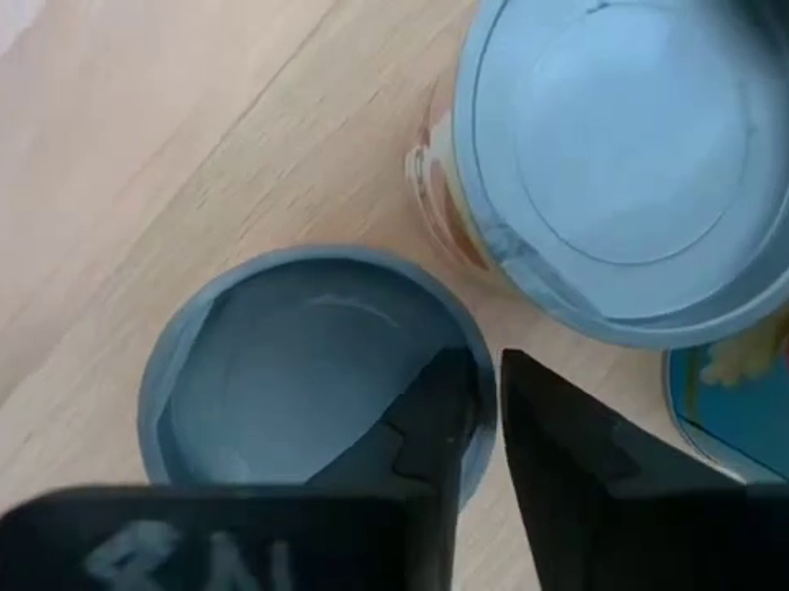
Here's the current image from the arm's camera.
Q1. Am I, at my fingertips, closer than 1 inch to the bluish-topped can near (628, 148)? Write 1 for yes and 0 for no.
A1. 0

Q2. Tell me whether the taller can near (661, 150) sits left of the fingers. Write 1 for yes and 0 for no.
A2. 0

